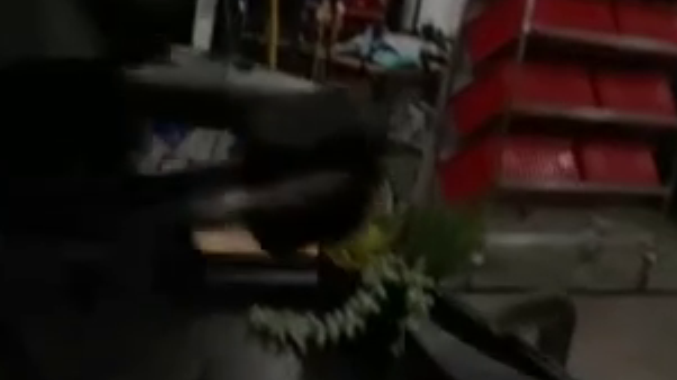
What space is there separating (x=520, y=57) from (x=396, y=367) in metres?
2.951

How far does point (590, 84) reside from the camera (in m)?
3.552

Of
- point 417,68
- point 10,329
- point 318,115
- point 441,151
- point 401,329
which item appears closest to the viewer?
point 10,329

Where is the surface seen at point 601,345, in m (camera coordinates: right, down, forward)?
(0.993, 0.602, 2.956)

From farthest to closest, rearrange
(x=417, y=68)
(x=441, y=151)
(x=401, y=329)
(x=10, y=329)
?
(x=417, y=68) → (x=441, y=151) → (x=401, y=329) → (x=10, y=329)

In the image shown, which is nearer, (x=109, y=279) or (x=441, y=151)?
(x=109, y=279)

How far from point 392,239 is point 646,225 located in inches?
141.84

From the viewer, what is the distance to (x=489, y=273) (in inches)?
135.86

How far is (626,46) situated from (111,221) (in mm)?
3611

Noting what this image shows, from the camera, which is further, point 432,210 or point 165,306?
point 432,210

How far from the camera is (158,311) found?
20.2 centimetres

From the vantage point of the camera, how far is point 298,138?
0.211 m

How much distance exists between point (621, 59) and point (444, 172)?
927 mm

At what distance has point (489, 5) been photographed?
11.332 feet

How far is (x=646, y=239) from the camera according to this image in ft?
12.720

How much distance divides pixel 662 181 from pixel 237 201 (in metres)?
3.954

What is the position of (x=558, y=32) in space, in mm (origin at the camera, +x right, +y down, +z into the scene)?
(911, -661, 3301)

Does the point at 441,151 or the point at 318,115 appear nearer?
the point at 318,115

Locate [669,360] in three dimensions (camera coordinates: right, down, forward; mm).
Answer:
(1223, 649, 2919)

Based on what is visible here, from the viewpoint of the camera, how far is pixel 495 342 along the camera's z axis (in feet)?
2.019

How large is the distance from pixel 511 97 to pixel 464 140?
0.334 meters

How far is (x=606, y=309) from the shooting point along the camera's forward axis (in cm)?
337.2

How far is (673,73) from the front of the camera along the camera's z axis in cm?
380.5
